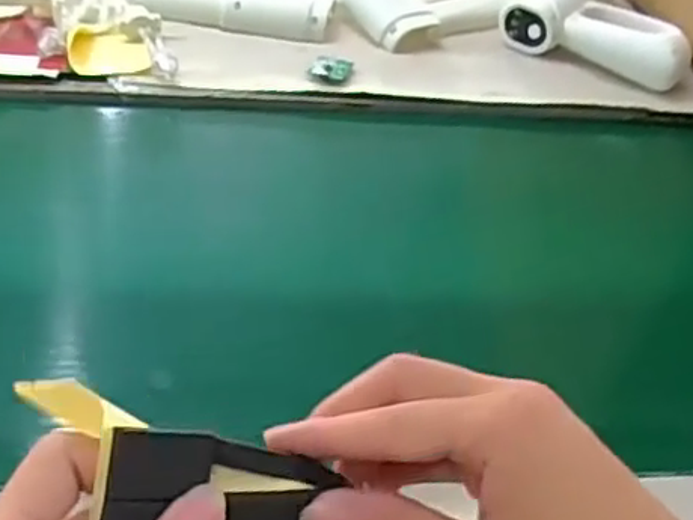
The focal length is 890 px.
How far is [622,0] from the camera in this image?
1.00 m

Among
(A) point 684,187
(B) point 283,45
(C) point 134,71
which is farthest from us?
(A) point 684,187

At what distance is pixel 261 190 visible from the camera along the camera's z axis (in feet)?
2.71

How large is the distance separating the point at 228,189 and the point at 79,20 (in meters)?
0.21

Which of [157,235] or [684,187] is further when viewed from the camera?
[684,187]

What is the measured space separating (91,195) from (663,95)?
536mm

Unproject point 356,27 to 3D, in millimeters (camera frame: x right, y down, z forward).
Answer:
(10, -236, 894)

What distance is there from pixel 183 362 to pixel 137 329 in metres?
0.05

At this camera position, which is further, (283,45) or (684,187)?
(684,187)

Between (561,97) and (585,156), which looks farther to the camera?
(585,156)

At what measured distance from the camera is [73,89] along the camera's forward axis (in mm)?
766

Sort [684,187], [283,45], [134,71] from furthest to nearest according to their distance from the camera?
[684,187] > [283,45] > [134,71]

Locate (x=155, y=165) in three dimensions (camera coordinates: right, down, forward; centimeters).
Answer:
(-17.1, -8.5, 79.1)

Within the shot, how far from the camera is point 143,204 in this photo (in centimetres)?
79.7

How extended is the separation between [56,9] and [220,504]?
64.5 centimetres

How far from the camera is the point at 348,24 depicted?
35.28 inches

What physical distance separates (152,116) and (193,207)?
0.305 feet

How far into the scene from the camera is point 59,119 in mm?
765

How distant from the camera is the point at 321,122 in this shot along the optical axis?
81.7 centimetres

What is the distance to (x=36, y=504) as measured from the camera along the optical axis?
0.26m

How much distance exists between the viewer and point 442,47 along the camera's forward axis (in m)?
0.89

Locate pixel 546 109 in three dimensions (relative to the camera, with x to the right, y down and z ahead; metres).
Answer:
(0.184, -0.139, 0.818)

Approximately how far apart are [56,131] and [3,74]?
0.210 ft
